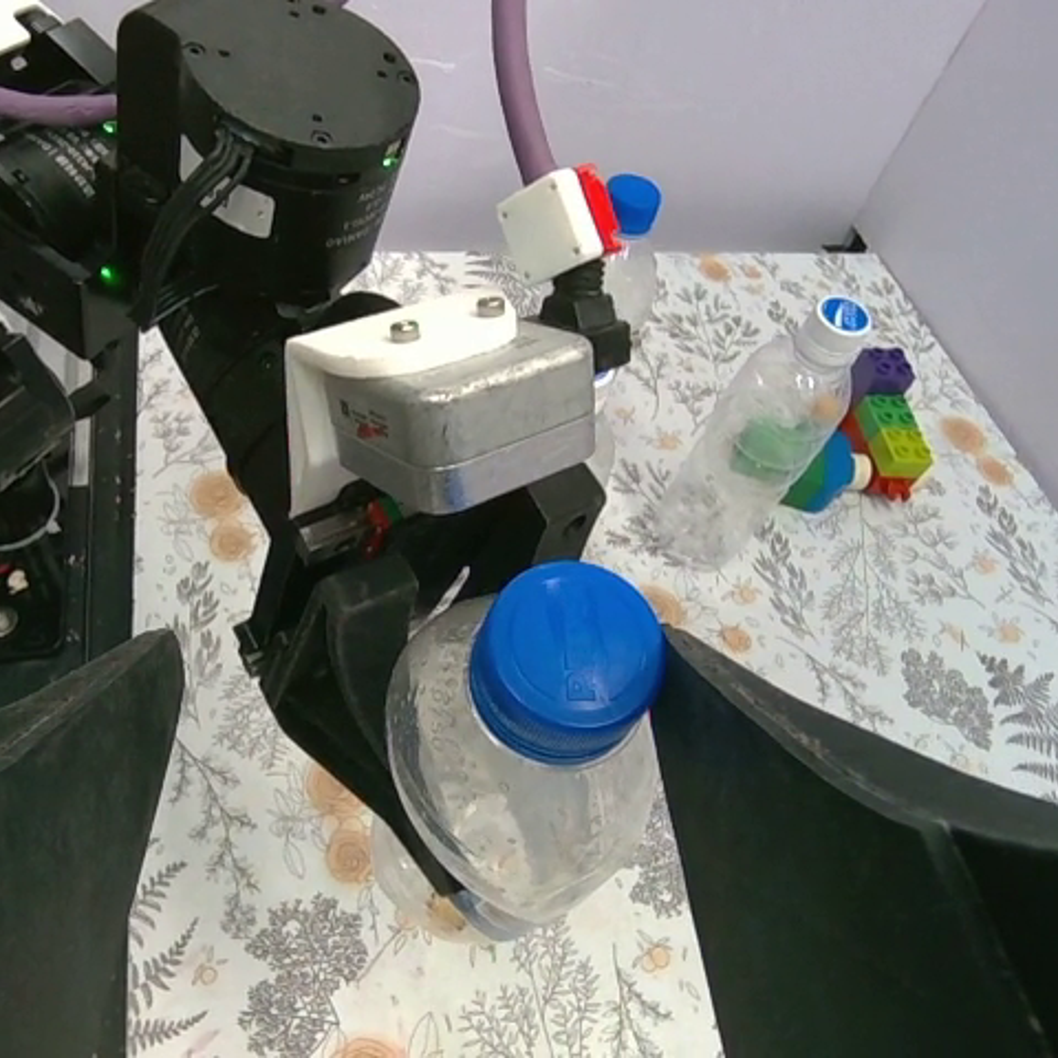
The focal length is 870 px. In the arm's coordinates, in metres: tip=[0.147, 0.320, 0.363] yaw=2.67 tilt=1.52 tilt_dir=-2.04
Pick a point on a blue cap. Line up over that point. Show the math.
Blue cap: pixel (567, 651)
Spot straight below the gripper: (329, 998)
Offset right in the picture ≈ 0.023 m
Offset up in the picture ≈ -0.007 m (measured in the arm's xy plane; from this camera angle, the point appears above the landing spot)
Picture right, in the arm's axes = (cos(yaw), sin(yaw)) = (cos(2.67), sin(2.67)) = (-0.891, 0.454)
Picture up, in the arm's axes = (-sin(yaw), cos(yaw)) = (-0.454, -0.891)
Move = offset right × picture right + offset up × picture up = 0.023 × (-0.891, 0.454) + (-0.007) × (-0.454, -0.891) = (-0.017, 0.017) m
Target = tip + move = (0.147, 0.320) + (-0.017, 0.017) = (0.130, 0.337) m
Length of the move = √((-0.017)² + 0.017²) = 0.024 m
Lined up before the move (within 0.02 m)? 0.024 ≥ 0.02, so no
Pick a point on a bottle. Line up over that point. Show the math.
Bottle: pixel (783, 406)
Spot straight below the gripper: (329, 998)
Offset right in the picture ≈ 0.225 m
Offset up in the picture ≈ 0.275 m
Picture right, in the arm's axes = (cos(yaw), sin(yaw)) = (cos(2.67), sin(2.67)) = (-0.891, 0.454)
Picture up, in the arm's axes = (-sin(yaw), cos(yaw)) = (-0.454, -0.891)
Move = offset right × picture right + offset up × picture up = 0.225 × (-0.891, 0.454) + 0.275 × (-0.454, -0.891) = (-0.325, -0.143) m
Target = tip + move = (0.147, 0.320) + (-0.325, -0.143) = (-0.178, 0.177) m
Length of the move = √((-0.325)² + (-0.143)²) = 0.355 m
Lined up before the move (within 0.02 m)? 0.355 ≥ 0.02, so no
